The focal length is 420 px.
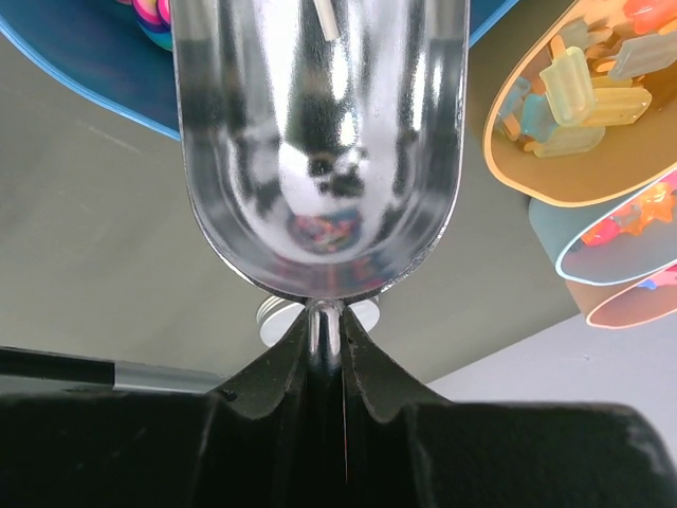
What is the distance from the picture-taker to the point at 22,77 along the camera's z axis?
129mm

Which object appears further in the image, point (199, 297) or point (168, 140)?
point (199, 297)

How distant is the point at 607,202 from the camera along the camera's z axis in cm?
18.5

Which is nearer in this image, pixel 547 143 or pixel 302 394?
pixel 302 394

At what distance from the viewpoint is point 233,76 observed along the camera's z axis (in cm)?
9.4

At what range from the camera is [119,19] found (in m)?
0.12

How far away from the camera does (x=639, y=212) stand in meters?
0.24

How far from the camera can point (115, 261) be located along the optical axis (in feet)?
0.69

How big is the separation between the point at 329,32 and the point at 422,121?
0.095 feet

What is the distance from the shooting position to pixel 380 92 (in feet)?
0.32

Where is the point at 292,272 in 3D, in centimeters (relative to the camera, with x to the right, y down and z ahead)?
(-1.1, 0.4, 10.1)

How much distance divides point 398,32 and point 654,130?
0.478 feet

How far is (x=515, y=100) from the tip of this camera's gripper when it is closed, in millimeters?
106

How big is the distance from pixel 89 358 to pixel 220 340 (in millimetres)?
91

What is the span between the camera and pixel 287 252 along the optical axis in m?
0.10

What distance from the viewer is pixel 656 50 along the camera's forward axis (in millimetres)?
156

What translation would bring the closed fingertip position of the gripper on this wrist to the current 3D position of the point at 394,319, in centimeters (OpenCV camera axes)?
(4.8, 2.9, 18.4)

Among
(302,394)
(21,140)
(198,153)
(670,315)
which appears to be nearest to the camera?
(302,394)

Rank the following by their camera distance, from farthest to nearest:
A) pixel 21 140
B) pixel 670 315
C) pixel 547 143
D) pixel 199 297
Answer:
pixel 670 315, pixel 199 297, pixel 547 143, pixel 21 140

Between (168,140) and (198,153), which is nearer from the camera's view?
(198,153)

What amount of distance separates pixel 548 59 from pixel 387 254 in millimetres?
105

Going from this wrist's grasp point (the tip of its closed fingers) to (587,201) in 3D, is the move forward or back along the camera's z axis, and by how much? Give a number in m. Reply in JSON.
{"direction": "forward", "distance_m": 0.024}

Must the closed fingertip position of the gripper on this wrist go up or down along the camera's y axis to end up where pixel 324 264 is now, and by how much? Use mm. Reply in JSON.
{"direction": "up", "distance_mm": 19}

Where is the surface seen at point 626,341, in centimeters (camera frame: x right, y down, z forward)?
(29.7, 8.6, 42.2)

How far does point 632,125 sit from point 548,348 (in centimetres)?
35.2

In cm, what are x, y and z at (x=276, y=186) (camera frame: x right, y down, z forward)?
(-1.5, -1.7, 10.0)

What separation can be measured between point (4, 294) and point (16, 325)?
34 mm
